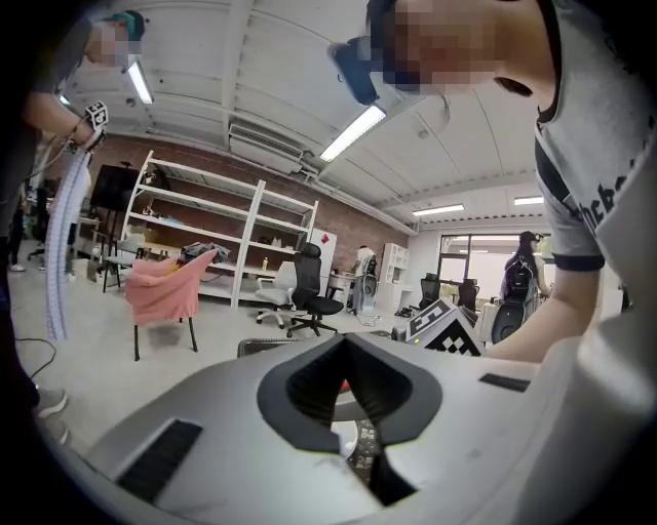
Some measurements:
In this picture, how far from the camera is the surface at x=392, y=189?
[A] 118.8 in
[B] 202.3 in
A
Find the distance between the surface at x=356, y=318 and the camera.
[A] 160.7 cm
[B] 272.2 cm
B
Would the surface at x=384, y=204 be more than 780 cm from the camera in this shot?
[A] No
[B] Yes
A
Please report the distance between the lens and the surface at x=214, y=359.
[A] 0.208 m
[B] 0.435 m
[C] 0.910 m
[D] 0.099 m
C
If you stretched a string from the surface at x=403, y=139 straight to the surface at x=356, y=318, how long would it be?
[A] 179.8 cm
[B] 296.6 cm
B
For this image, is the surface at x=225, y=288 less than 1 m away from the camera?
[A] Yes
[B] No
B
